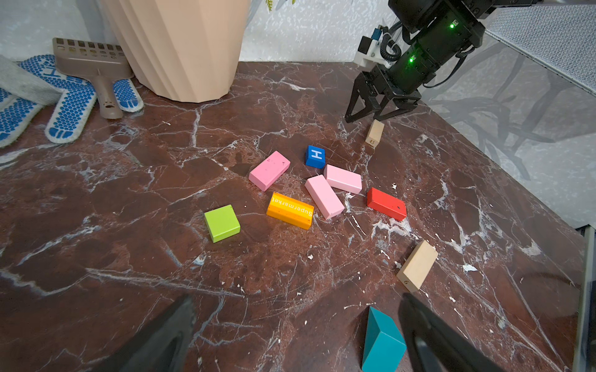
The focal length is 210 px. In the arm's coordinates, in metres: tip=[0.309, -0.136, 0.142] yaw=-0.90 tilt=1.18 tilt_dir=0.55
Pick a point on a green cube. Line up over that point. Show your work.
Green cube: pixel (220, 219)
Going straight down, the gripper lands at: (256, 341)
Gap right in the image ≈ -0.054 m
Gap up in the image ≈ 0.103 m
Image right, in the arm's axes = (cos(yaw), sin(yaw)) = (cos(-0.90), sin(-0.90)) = (0.622, -0.783)
Image up, in the arm's axes = (-sin(yaw), cos(yaw)) = (0.783, 0.622)
Move = gap right · image right + gap up · image up = -0.054 · (0.622, -0.783) + 0.103 · (0.783, 0.622) = (0.047, 0.106) m
Goal = tip + move = (0.309, -0.136) + (0.047, 0.106) = (0.356, -0.030) m
Length of the move = √(0.047² + 0.106²) = 0.116 m
Lined up before moving (within 0.02 m)? 0.116 ≥ 0.02, so no
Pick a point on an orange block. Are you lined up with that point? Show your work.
Orange block: pixel (288, 210)
Going straight down, the gripper lands at: (256, 341)
Gap right in the image ≈ 0.025 m
Gap up in the image ≈ 0.126 m
Image right, in the arm's axes = (cos(yaw), sin(yaw)) = (cos(-0.90), sin(-0.90)) = (0.622, -0.783)
Image up, in the arm's axes = (-sin(yaw), cos(yaw)) = (0.783, 0.622)
Move = gap right · image right + gap up · image up = 0.025 · (0.622, -0.783) + 0.126 · (0.783, 0.622) = (0.114, 0.059) m
Goal = tip + move = (0.309, -0.136) + (0.114, 0.059) = (0.423, -0.077) m
Length of the move = √(0.114² + 0.059²) = 0.128 m
Lined up (within 0.02 m)? 0.128 ≥ 0.02, so no
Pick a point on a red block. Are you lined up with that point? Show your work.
Red block: pixel (381, 202)
Going straight down, the gripper lands at: (256, 341)
Gap right in the image ≈ 0.174 m
Gap up in the image ≈ 0.167 m
Image right, in the arm's axes = (cos(yaw), sin(yaw)) = (cos(-0.90), sin(-0.90)) = (0.622, -0.783)
Image up, in the arm's axes = (-sin(yaw), cos(yaw)) = (0.783, 0.622)
Move = gap right · image right + gap up · image up = 0.174 · (0.622, -0.783) + 0.167 · (0.783, 0.622) = (0.239, -0.032) m
Goal = tip + move = (0.309, -0.136) + (0.239, -0.032) = (0.548, -0.168) m
Length of the move = √(0.239² + (-0.032)²) = 0.241 m
Lined up (within 0.02 m)? 0.241 ≥ 0.02, so no
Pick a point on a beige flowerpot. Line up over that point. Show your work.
Beige flowerpot: pixel (178, 37)
Going straight down, the gripper lands at: (256, 341)
Gap right in the image ≈ -0.141 m
Gap up in the image ≈ 0.276 m
Image right, in the arm's axes = (cos(yaw), sin(yaw)) = (cos(-0.90), sin(-0.90)) = (0.622, -0.783)
Image up, in the arm's axes = (-sin(yaw), cos(yaw)) = (0.783, 0.622)
Move = gap right · image right + gap up · image up = -0.141 · (0.622, -0.783) + 0.276 · (0.783, 0.622) = (0.128, 0.282) m
Goal = tip + move = (0.309, -0.136) + (0.128, 0.282) = (0.437, 0.146) m
Length of the move = √(0.128² + 0.282²) = 0.310 m
Lined up before moving (within 0.02 m)? 0.310 ≥ 0.02, so no
